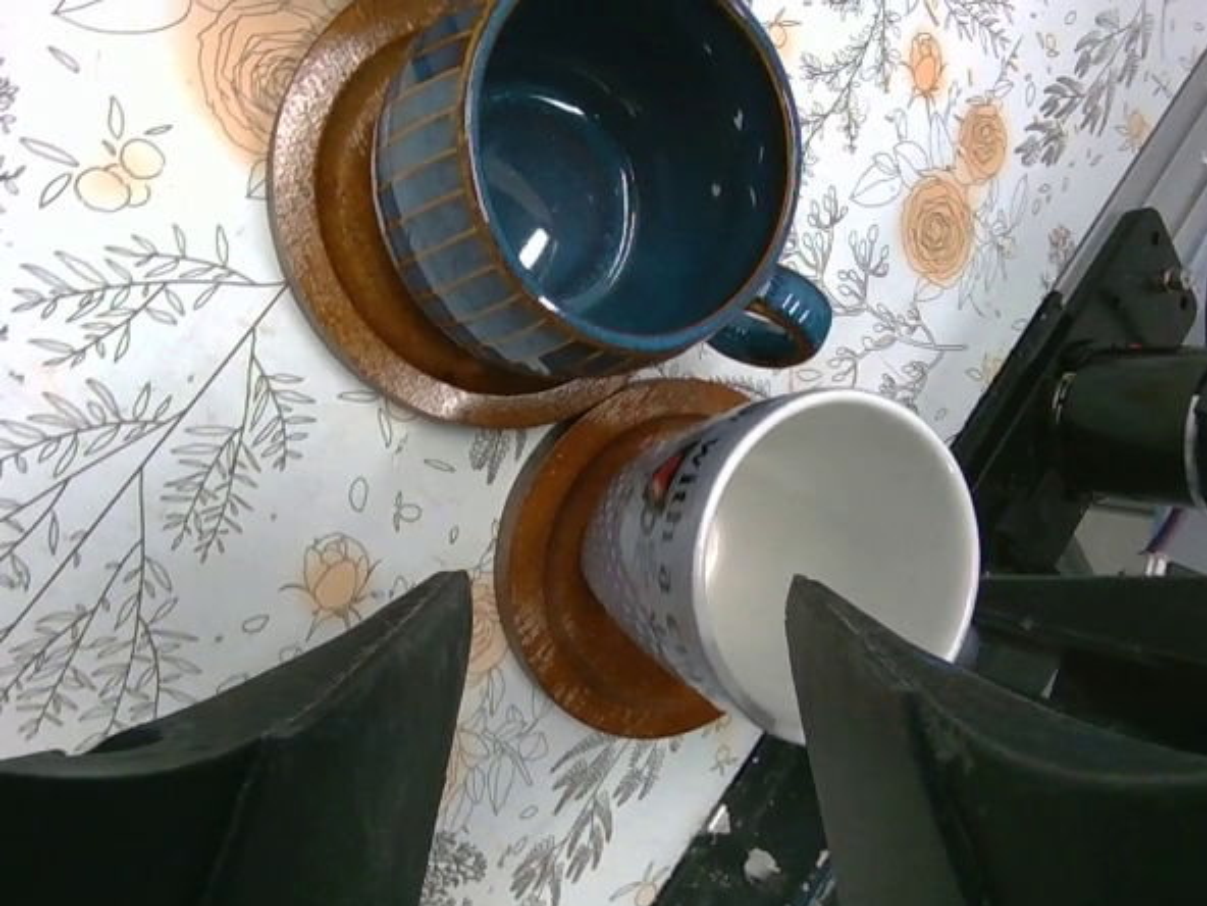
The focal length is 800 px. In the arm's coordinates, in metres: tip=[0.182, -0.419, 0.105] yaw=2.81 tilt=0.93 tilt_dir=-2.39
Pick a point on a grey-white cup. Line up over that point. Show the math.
Grey-white cup: pixel (830, 488)
Going straight down, the gripper lands at: (629, 593)
Error right in the image ≈ 0.060 m
Error up in the image ≈ 0.016 m
Image right, in the arm's axes = (cos(yaw), sin(yaw)) = (cos(2.81), sin(2.81)) = (-0.946, 0.326)
Image up, in the arm's axes = (-sin(yaw), cos(yaw)) = (-0.326, -0.946)
Move = error right × image right + error up × image up = 0.060 × (-0.946, 0.326) + 0.016 × (-0.326, -0.946) = (-0.062, 0.004) m
New position = tip + move = (0.182, -0.419) + (-0.062, 0.004) = (0.120, -0.415) m
Length of the move = √((-0.062)² + 0.004²) = 0.062 m
Lined up before the move (within 0.02 m)? 0.062 ≥ 0.02, so no
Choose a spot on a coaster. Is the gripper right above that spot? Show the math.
Coaster: pixel (351, 294)
Going straight down, the gripper lands at: (629, 593)
Error right in the image ≈ -0.033 m
Error up in the image ≈ 0.060 m
Image right, in the arm's axes = (cos(yaw), sin(yaw)) = (cos(2.81), sin(2.81)) = (-0.946, 0.326)
Image up, in the arm's axes = (-sin(yaw), cos(yaw)) = (-0.326, -0.946)
Move = error right × image right + error up × image up = -0.033 × (-0.946, 0.326) + 0.060 × (-0.326, -0.946) = (0.012, -0.068) m
New position = tip + move = (0.182, -0.419) + (0.012, -0.068) = (0.194, -0.487) m
Length of the move = √(0.012² + (-0.068)²) = 0.069 m
Lined up (within 0.02 m)? 0.069 ≥ 0.02, so no
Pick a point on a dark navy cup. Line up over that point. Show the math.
Dark navy cup: pixel (586, 162)
Going straight down, the gripper lands at: (629, 593)
Error right in the image ≈ 0.023 m (as if seen from straight overhead; perspective puts the point's pixel left of the landing spot)
Error up in the image ≈ 0.098 m
Image right, in the arm's axes = (cos(yaw), sin(yaw)) = (cos(2.81), sin(2.81)) = (-0.946, 0.326)
Image up, in the arm's axes = (-sin(yaw), cos(yaw)) = (-0.326, -0.946)
Move = error right × image right + error up × image up = 0.023 × (-0.946, 0.326) + 0.098 × (-0.326, -0.946) = (-0.054, -0.085) m
New position = tip + move = (0.182, -0.419) + (-0.054, -0.085) = (0.128, -0.504) m
Length of the move = √((-0.054)² + (-0.085)²) = 0.101 m
Lined up before the move (within 0.02 m)? 0.101 ≥ 0.02, so no
